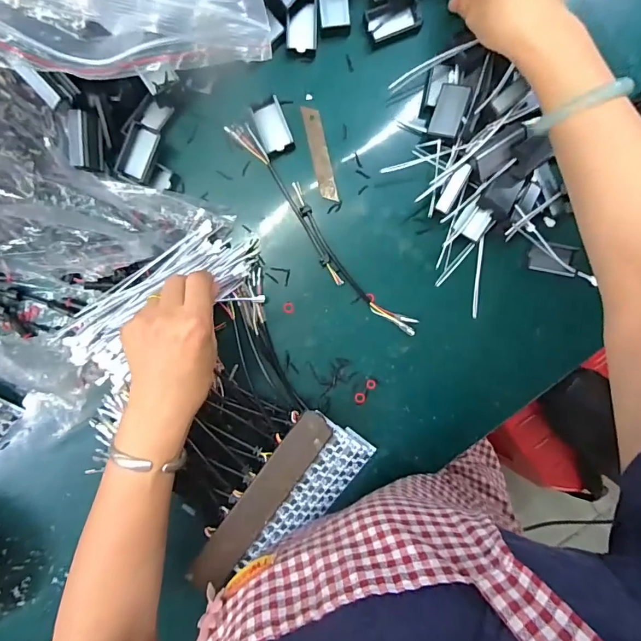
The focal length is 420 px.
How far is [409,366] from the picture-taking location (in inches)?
17.68

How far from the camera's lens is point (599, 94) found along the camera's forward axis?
308mm

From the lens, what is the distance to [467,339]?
0.447 metres

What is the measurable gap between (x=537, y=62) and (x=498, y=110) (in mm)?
51

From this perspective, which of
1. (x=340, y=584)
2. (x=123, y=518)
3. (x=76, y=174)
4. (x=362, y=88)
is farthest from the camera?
(x=362, y=88)

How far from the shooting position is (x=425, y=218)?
0.433 metres

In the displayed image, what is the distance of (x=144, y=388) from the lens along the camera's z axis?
0.332 meters

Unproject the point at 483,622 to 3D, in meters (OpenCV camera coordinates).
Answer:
(0.084, 0.155, 0.217)

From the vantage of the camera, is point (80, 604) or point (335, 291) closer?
point (80, 604)

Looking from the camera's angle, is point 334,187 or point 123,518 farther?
point 334,187

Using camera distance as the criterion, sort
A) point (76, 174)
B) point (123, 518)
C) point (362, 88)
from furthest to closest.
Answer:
point (362, 88), point (76, 174), point (123, 518)

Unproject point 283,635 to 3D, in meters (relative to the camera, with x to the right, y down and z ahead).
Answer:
(-0.021, 0.179, 0.239)

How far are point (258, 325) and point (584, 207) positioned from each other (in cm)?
30.7

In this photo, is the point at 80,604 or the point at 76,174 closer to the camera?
the point at 80,604

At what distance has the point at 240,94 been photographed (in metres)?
0.417

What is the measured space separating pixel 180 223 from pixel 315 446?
25.5cm

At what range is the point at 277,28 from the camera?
0.408 meters

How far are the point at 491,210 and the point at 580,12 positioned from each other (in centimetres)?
26.0

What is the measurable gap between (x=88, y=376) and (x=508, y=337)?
1.437ft

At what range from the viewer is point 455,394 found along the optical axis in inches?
17.69

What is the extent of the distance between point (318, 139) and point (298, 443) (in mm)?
303

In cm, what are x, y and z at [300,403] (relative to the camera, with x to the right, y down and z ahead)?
(-2.1, 8.7, 44.2)

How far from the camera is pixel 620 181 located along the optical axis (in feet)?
0.992
